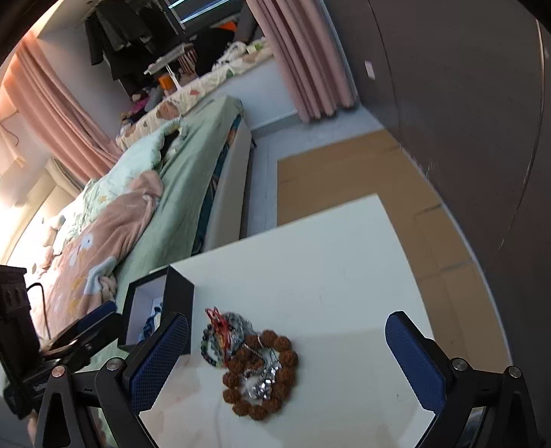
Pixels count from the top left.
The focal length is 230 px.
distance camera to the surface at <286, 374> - 0.19 metres.
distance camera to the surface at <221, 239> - 0.77 metres.
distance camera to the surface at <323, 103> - 1.40 metres.
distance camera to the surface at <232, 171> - 1.04 metres.
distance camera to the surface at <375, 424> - 0.13 metres.
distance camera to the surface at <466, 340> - 0.42 metres.
